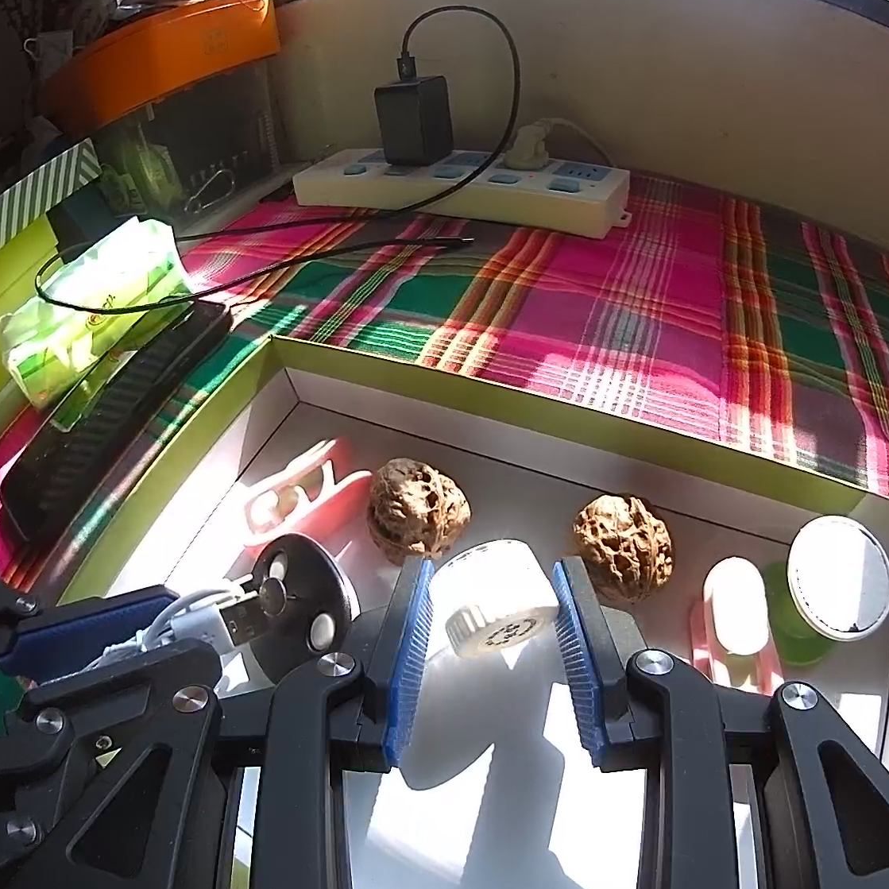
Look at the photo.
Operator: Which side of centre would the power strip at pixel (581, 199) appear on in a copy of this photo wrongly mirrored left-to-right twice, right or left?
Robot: right
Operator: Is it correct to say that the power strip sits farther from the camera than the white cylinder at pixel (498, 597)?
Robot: yes
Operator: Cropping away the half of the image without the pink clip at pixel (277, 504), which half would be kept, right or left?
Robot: left
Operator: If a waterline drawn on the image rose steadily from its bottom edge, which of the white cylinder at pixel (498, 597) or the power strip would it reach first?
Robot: the white cylinder
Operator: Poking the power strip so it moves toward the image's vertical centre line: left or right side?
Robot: right
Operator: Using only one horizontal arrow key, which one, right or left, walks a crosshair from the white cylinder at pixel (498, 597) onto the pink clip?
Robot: left
